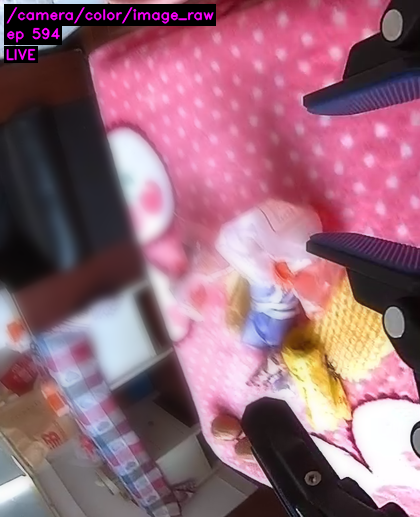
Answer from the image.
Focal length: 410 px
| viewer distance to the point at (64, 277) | 138.5 centimeters |
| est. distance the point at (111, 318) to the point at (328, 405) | 139.9 centimeters |
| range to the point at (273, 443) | 13.1 centimeters |
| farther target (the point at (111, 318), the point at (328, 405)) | The point at (111, 318) |
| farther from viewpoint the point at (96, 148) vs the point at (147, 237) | The point at (96, 148) |
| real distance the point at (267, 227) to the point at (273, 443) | 11.5 centimeters |
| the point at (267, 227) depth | 21.3 centimeters |
